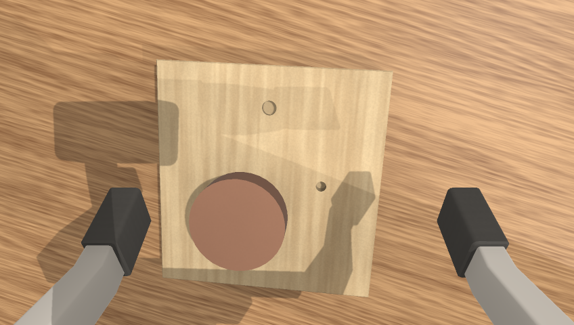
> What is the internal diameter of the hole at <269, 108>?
7 millimetres
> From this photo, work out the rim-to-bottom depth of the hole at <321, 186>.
5 millimetres
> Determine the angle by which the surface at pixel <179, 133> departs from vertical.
90°
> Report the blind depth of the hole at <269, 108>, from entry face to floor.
3 millimetres
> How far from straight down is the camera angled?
14°
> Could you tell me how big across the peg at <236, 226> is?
44 millimetres
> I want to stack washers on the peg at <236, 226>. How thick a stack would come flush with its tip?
13 millimetres
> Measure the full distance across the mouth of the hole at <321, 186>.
5 millimetres
